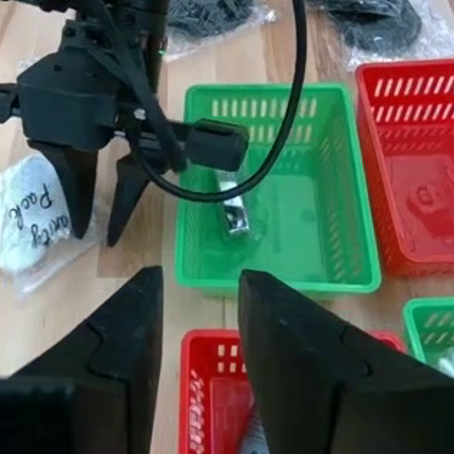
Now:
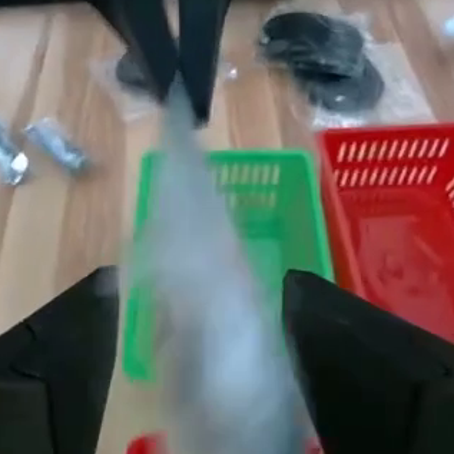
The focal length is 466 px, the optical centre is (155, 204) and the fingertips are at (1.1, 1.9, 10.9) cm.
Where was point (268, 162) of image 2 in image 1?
[306, 96]
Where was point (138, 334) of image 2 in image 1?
[187, 246]
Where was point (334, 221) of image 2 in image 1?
[371, 150]
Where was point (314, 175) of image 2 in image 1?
[351, 111]
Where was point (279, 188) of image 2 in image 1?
[316, 122]
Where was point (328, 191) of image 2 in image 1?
[365, 125]
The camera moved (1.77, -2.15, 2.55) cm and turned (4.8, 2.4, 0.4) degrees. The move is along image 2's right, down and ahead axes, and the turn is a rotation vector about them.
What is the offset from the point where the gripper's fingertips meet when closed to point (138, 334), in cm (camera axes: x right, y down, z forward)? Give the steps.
Same point in image 1: (187, 246)
Lens distortion: small
Corrected for the turn = (187, 246) rotated by (-4.8, -2.4, -0.4) degrees = (168, 285)
Shift in y = 285 - 334 = -49 px
Pixels from centre = 285 - 204 = 81 px
Depth = (focal length × move down - pixels from centre × move ahead) / shift = (466 × (-2.15) - 81 × 2.55) / (-49) = (-1001.9 - 206.55) / (-49) = -1208.45 / (-49) = 24.7 cm
Right of the camera = (x - centre x) × depth / focal length = (138 - 155) × 24.7 / 466 = -0.9 cm
Down from the camera = (y - centre y) × depth / focal length = (334 - 204) × 24.7 / 466 = 6.9 cm
Offset = (right, down, depth) - fingertips = (-0.9, 6.9, 24.7) - (1.1, 1.9, 10.9) = (-2.0, 5.0, 13.8) cm
Would closing now pinch that exact spot? no
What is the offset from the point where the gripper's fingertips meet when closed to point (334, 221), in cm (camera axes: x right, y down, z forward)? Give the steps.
Same point in image 1: (371, 150)
Lens distortion: small
Corrected for the turn = (371, 150) rotated by (-4.8, -2.4, -0.4) degrees = (346, 188)
Shift in y = 188 - 221 = -33 px
Pixels from centre = 188 - 204 = -16 px
Depth = (focal length × move down - pixels from centre × move ahead) / shift = (466 × (-2.15) - (-16) × 2.55) / (-33) = (-1001.9 - (-40.8)) / (-33) = -961.1 / (-33) = 29.1 cm
Right of the camera = (x - centre x) × depth / focal length = (334 - 155) × 29.1 / 466 = 11.2 cm
Down from the camera = (y - centre y) × depth / focal length = (221 - 204) × 29.1 / 466 = 1.1 cm
Offset = (right, down, depth) - fingertips = (11.2, 1.1, 29.1) - (1.1, 1.9, 10.9) = (10.1, -0.8, 18.2) cm
Would closing now pinch that exact spot? no
